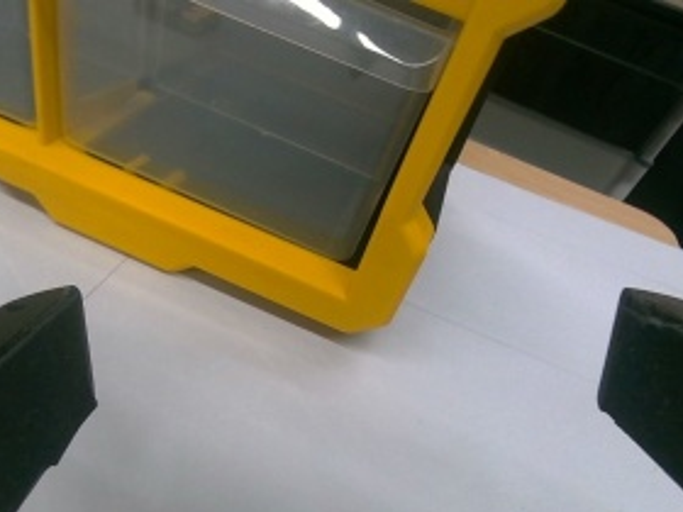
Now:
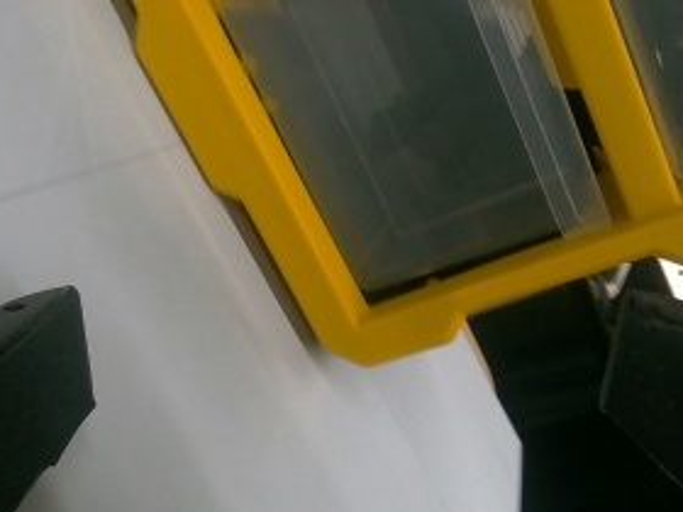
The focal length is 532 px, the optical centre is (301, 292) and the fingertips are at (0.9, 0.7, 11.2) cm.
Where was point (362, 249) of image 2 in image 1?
[331, 229]
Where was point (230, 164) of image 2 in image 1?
[164, 247]
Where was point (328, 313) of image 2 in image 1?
[320, 303]
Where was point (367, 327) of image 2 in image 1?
[356, 291]
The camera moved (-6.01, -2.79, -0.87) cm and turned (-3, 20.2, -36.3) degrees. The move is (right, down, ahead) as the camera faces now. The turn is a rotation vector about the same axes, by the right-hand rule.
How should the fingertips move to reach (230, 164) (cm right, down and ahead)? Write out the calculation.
Match in image 1: (164, 247)
Lens distortion: small
Corrected for the turn = (164, 247) rotated by (3, -20.2, 36.3) degrees = (22, 62)
Shift in x = 22 - 230 = -208 px
Pixels from centre = 22 - 301 = -279 px
Depth = (focal length * move right - pixels from centre * move ahead) / shift = (532 * (-6.01) - (-279) * (-0.87)) / (-208) = (-3197.32 - 242.73) / (-208) = -3440.05 / (-208) = 16.5 cm
Right of the camera = (x - centre x) * depth / focal length = (230 - 301) * 16.5 / 532 = -2.2 cm
Down from the camera = (y - centre y) * depth / focal length = (164 - 292) * 16.5 / 532 = -4.0 cm
Offset = (right, down, depth) - fingertips = (-2.2, -4.0, 16.5) - (0.9, 0.7, 11.2) = (-3.1, -4.7, 5.3) cm
Would closing now pinch that exact spot? no
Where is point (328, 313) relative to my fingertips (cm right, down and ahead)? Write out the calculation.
Match in image 1: (320, 303)
Lens distortion: small
Corrected for the turn = (320, 303) rotated by (3, -20.2, 36.3) degrees = (138, 226)
Shift in x = 138 - 328 = -190 px
Pixels from centre = 138 - 301 = -163 px
Depth = (focal length * move right - pixels from centre * move ahead) / shift = (532 * (-6.01) - (-163) * (-0.87)) / (-190) = (-3197.32 - 141.81) / (-190) = -3339.13 / (-190) = 17.6 cm
Right of the camera = (x - centre x) * depth / focal length = (328 - 301) * 17.6 / 532 = 0.9 cm
Down from the camera = (y - centre y) * depth / focal length = (313 - 292) * 17.6 / 532 = 0.7 cm
Offset = (right, down, depth) - fingertips = (0.9, 0.7, 17.6) - (0.9, 0.7, 11.2) = (0.0, 0.0, 6.4) cm
Would closing now pinch that exact spot? no
